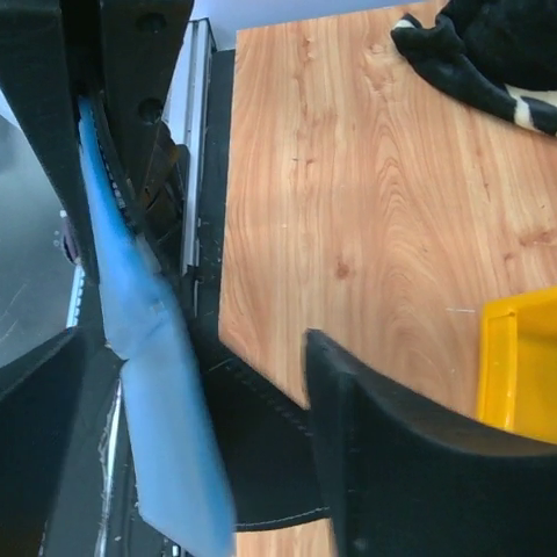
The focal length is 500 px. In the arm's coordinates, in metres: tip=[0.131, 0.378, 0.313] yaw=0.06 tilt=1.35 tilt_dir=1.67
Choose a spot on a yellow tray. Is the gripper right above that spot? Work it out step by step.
Yellow tray: at (530, 319)
Spot straight below the gripper: (193, 341)
Offset right in the picture ≈ 0.201 m
Offset up in the picture ≈ 0.092 m
Picture right, in the arm's axes = (cos(yaw), sin(yaw)) = (cos(0.06), sin(0.06)) = (0.998, 0.060)
Picture up, in the arm's axes = (-sin(yaw), cos(yaw)) = (-0.060, 0.998)
Move = offset right × picture right + offset up × picture up = 0.201 × (0.998, 0.060) + 0.092 × (-0.060, 0.998) = (0.195, 0.104) m
Goal = tip + move = (0.131, 0.378) + (0.195, 0.104) = (0.326, 0.482) m
Distance to move = √(0.195² + 0.104²) = 0.221 m
Lined up (within 0.02 m)? 0.221 ≥ 0.02, so no
